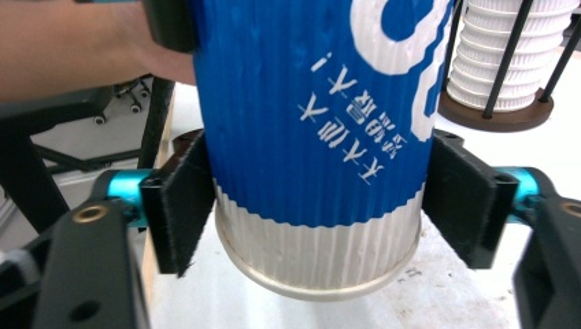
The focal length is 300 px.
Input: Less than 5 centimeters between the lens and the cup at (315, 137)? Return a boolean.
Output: False
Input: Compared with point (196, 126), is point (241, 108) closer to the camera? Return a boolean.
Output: True
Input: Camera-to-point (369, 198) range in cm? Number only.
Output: 7.5
